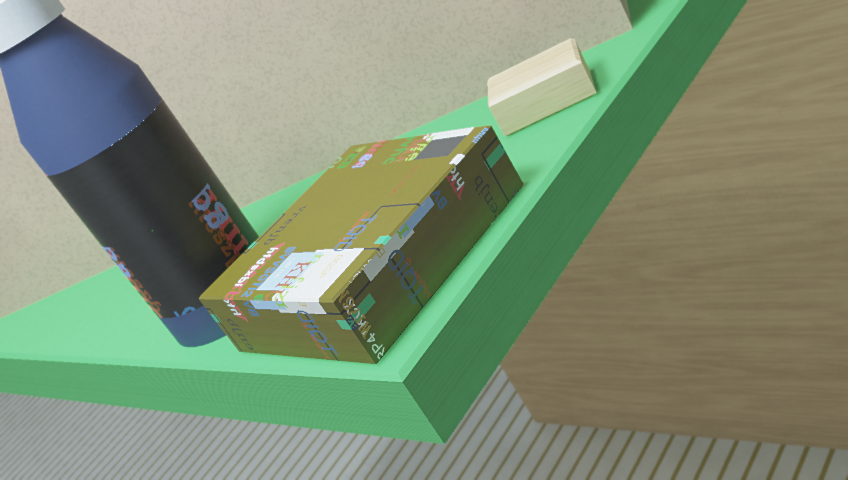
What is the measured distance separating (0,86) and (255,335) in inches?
8.20

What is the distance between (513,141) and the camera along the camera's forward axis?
39.4 centimetres

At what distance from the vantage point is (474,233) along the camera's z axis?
340 mm

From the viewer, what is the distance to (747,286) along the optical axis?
3.770ft

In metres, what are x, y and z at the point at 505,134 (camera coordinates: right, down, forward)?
(0.031, -0.041, 0.398)

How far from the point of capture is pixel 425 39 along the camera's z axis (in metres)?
0.437

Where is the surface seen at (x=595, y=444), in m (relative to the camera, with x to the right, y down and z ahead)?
(0.243, 0.289, 1.464)

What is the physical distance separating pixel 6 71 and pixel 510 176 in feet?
0.566

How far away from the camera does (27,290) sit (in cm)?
52.7

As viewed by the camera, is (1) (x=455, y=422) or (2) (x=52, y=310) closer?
(1) (x=455, y=422)

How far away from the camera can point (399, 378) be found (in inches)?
11.84

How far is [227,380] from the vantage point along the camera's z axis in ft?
1.203

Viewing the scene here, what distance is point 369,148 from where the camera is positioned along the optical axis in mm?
387

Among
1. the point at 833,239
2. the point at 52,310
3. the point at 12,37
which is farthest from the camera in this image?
the point at 833,239

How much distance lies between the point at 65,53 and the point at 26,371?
20.1 cm

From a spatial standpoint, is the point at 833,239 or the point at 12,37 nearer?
the point at 12,37

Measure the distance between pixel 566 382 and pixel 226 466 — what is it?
2.494 ft
